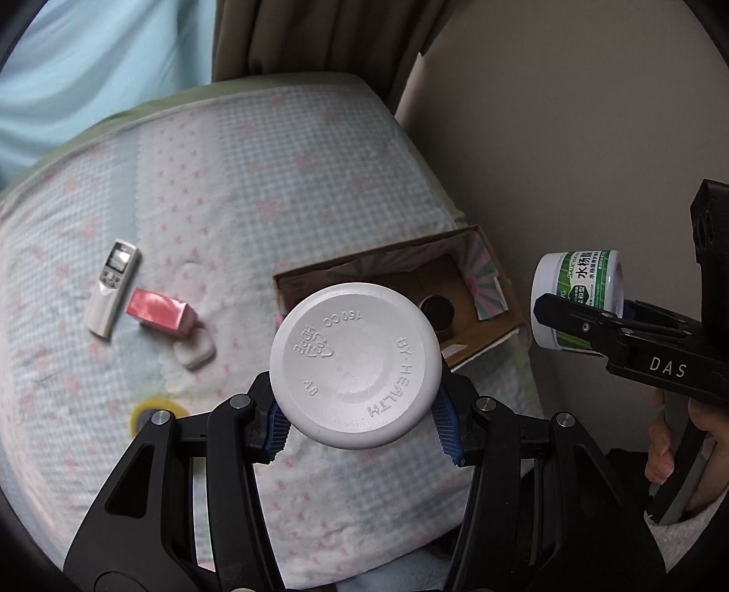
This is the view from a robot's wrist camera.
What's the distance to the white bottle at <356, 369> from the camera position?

The camera is separated from the white bottle at <356, 369> by 81 millimetres.

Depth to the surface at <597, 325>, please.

From the viewpoint of this photo, the surface at <597, 325> is 105 millimetres away.

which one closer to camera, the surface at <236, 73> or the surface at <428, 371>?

Between the surface at <236, 73> and the surface at <428, 371>, the one closer to the camera is the surface at <428, 371>.

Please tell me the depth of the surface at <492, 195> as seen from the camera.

From the lens, the surface at <492, 195> is about 632 millimetres away.

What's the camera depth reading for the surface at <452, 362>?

The surface at <452, 362> appears at a camera distance of 324 millimetres.

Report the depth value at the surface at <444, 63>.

The depth at the surface at <444, 63> is 571 millimetres.

